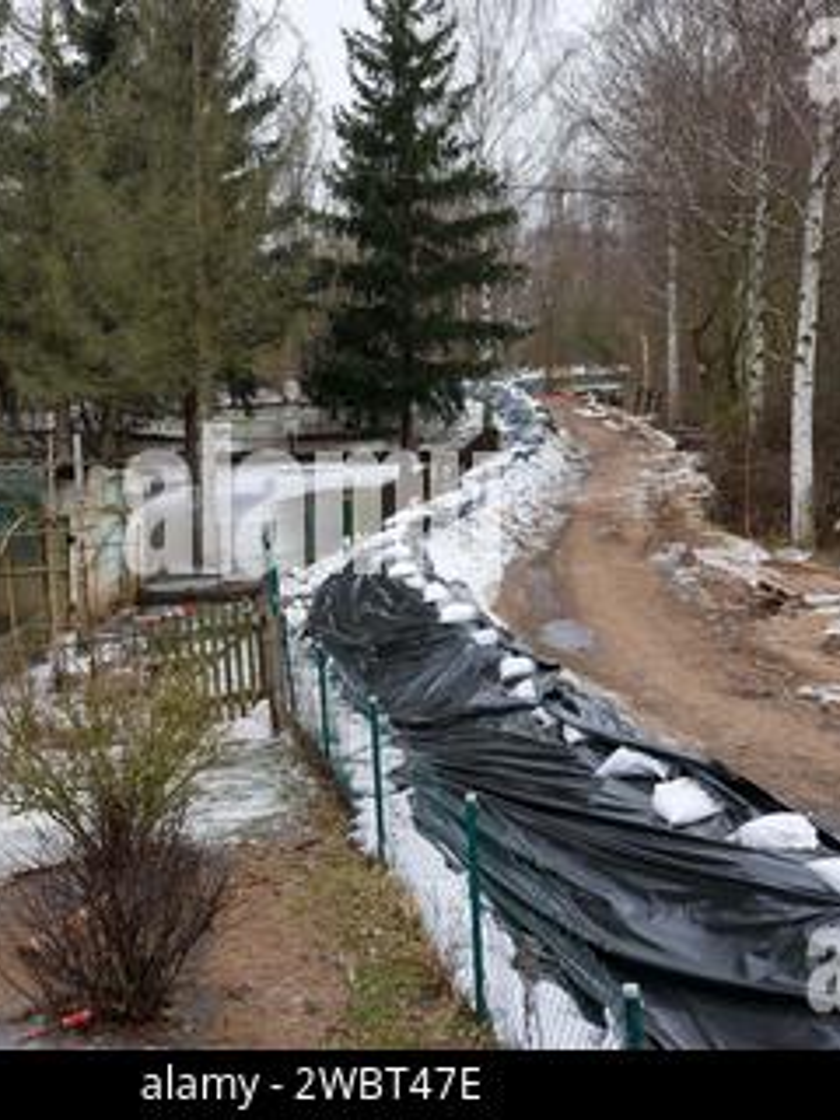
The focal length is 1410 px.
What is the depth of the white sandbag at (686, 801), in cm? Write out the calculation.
Edge pixels: (651, 804), (721, 805)
True size ~ 34.2 cm
Apparent size = sqrt((721 - 651)**2 + (805 - 804)**2) = 70 px
Distance = focal length * true size / apparent size = 1410 * 34.2 / 70 = 688.9 cm
